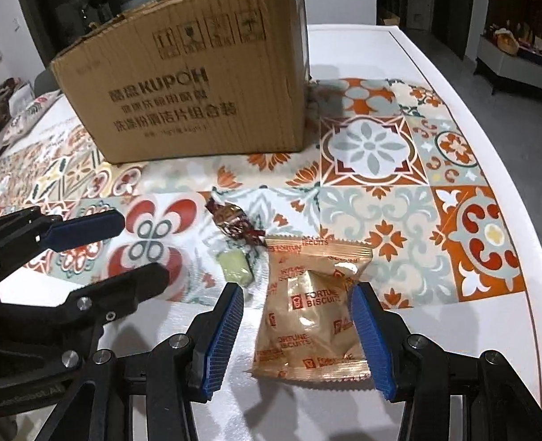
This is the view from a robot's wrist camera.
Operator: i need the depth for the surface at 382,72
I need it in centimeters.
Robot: About 31.0 cm
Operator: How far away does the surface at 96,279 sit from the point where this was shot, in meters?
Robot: About 0.197 m
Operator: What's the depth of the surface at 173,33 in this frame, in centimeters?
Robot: About 14.8 cm
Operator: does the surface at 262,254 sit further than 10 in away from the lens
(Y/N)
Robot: N
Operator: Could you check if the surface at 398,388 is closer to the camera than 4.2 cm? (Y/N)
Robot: N
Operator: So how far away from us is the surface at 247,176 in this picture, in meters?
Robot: About 0.231 m
